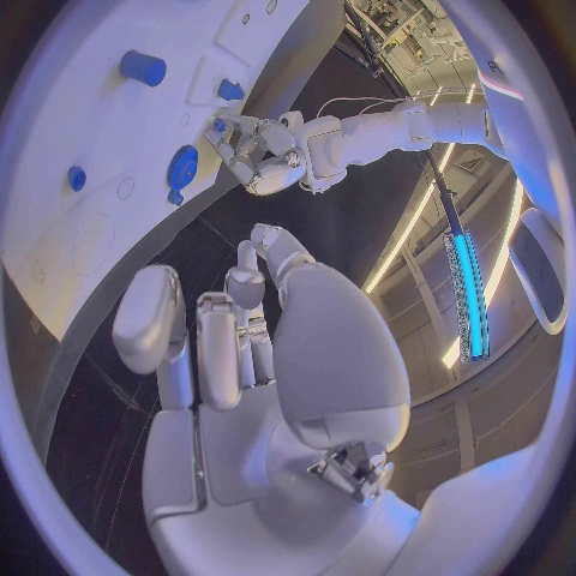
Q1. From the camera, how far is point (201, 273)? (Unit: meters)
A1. 0.852 meters

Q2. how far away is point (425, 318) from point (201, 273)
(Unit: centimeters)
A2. 306.7 centimeters

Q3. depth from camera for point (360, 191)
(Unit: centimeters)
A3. 100.8 centimeters

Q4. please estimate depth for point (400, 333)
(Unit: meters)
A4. 2.231 meters

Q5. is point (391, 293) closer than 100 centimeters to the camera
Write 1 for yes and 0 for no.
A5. 0

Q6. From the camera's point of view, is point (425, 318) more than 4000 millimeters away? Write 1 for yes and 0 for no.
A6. 0

